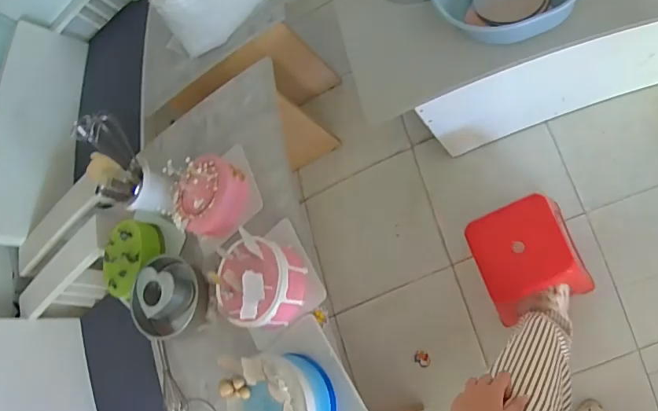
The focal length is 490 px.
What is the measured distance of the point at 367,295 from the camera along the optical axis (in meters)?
1.440

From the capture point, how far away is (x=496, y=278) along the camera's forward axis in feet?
3.462

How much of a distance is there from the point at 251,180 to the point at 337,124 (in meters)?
0.606

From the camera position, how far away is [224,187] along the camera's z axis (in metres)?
1.092

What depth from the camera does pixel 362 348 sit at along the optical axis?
1.402 m

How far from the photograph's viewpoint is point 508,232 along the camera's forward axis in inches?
40.82

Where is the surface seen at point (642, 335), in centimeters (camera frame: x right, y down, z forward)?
(78.9, 31.5, 100.8)

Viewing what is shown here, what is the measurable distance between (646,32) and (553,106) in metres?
0.347

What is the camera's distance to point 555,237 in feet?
3.274

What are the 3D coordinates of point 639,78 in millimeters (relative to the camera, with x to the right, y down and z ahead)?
(811, -402, 1121)

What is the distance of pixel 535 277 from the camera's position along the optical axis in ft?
3.363

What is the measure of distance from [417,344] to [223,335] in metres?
0.573

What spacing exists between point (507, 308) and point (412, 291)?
360 millimetres

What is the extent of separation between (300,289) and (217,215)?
0.925 feet

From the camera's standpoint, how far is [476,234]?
107.9cm

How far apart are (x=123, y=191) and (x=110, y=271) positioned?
0.682 feet

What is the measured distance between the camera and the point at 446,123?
4.017 ft

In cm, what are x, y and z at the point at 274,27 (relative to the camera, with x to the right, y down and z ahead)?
(-18.4, -50.5, 131.7)
